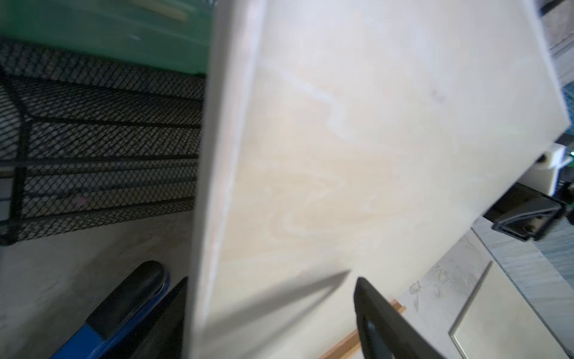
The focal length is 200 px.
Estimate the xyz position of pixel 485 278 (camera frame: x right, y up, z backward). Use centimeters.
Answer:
(59.8, -28.0, -57.5)

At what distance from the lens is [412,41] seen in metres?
0.05

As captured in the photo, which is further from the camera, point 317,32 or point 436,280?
point 436,280

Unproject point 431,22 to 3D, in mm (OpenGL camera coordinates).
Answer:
(35, 32, -45)

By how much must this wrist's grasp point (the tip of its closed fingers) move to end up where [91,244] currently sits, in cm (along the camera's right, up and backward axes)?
(-21.3, -2.5, -13.4)

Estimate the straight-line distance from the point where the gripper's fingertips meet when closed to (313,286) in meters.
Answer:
0.02

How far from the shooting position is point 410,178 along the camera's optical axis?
7.8 centimetres

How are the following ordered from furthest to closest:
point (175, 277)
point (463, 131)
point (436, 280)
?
point (436, 280) > point (175, 277) > point (463, 131)

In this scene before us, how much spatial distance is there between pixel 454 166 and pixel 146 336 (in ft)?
0.46

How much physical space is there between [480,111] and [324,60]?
77 mm

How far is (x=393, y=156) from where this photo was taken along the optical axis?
63 millimetres

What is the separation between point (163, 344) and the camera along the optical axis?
0.227 feet

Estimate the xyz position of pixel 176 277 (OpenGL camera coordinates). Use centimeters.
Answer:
(-12.5, -11.9, -24.9)

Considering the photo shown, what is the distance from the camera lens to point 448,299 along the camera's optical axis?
45.8cm

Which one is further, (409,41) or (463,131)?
(463,131)

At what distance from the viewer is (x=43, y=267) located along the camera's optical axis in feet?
0.67

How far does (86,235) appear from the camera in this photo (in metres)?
0.23

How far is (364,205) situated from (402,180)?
0.02 metres

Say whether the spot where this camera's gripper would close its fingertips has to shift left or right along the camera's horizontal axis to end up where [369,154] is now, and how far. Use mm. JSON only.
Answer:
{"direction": "right", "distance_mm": 26}

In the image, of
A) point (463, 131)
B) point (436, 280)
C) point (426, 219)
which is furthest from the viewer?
point (436, 280)

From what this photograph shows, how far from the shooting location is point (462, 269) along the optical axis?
0.55 meters

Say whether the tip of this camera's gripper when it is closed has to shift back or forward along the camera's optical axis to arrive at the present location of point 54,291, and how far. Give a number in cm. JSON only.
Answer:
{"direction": "forward", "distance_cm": 10.4}

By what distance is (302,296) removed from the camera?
0.10 meters

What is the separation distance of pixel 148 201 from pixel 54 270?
106 millimetres

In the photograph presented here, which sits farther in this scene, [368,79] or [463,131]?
[463,131]

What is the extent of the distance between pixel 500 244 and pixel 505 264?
0.208ft

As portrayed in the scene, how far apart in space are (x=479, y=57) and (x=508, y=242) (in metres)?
0.99
